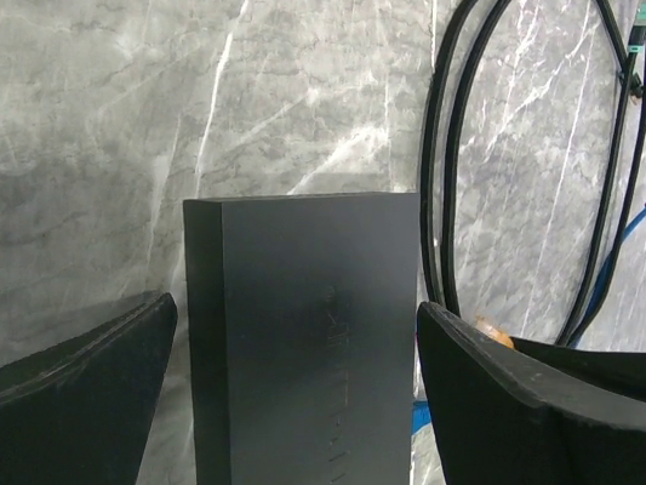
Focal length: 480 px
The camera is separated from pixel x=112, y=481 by 0.104 m.
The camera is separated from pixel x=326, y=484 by 0.185 m.
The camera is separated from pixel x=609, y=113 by 0.427 m.
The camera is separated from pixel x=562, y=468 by 0.062 m.
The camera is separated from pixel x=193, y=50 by 0.156 m.
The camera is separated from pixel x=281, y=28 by 0.180 m.
